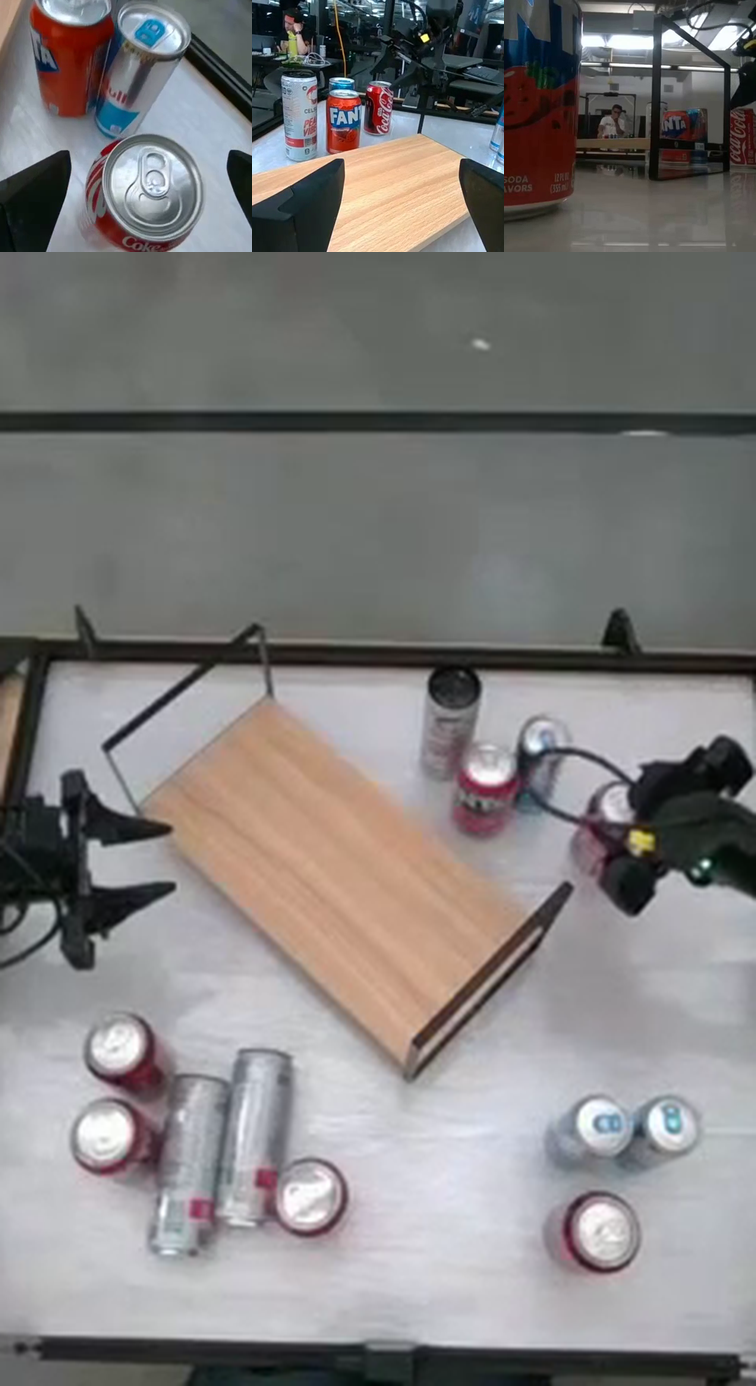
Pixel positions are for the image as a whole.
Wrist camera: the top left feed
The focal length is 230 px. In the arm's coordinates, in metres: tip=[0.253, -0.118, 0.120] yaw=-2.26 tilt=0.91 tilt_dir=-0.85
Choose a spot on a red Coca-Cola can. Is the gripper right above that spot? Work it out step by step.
Red Coca-Cola can: at (143, 192)
Going straight down, the gripper lands at: (145, 171)
Error right in the image: about -0.001 m
Error up in the image: about -0.011 m
Image right, in the arm's axes = (cos(yaw), sin(yaw)) = (cos(-2.26), sin(-2.26)) = (-0.636, -0.772)
Image up, in the arm's axes = (-sin(yaw), cos(yaw)) = (0.772, -0.636)
Move = error right * image right + error up * image up = -0.001 * (-0.636, -0.772) + (-0.011) * (0.772, -0.636) = (-0.008, 0.008) m
New position = tip + move = (0.253, -0.118) + (-0.008, 0.008) = (0.245, -0.110) m
Length of the move = sqrt((-0.008)^2 + 0.008^2) = 0.011 m
Lined up (within 0.02 m)? 0.011 < 0.02, so yes
